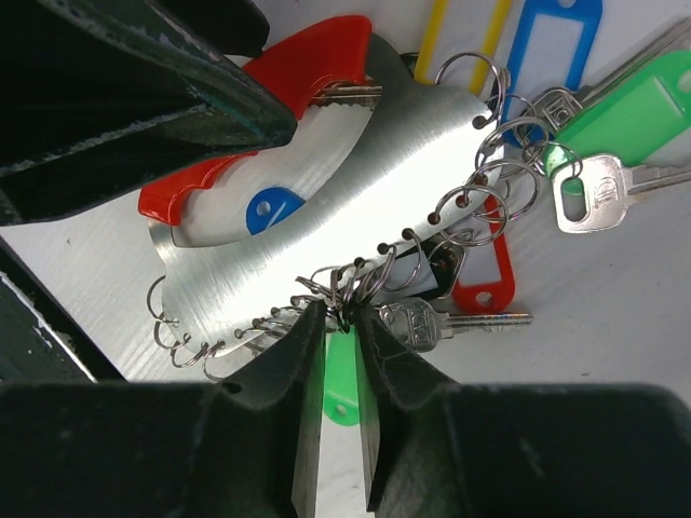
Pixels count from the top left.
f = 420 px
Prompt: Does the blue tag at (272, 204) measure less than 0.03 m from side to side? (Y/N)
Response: Y

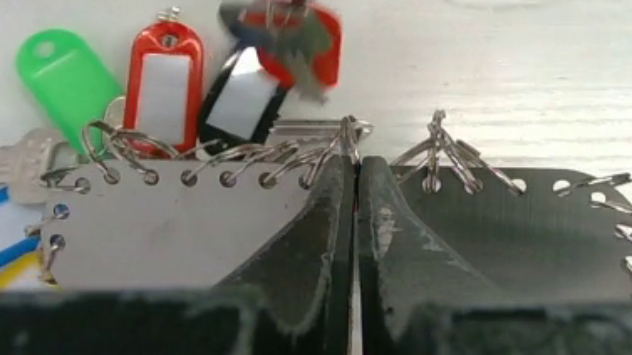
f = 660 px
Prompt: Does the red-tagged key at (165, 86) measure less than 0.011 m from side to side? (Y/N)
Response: N

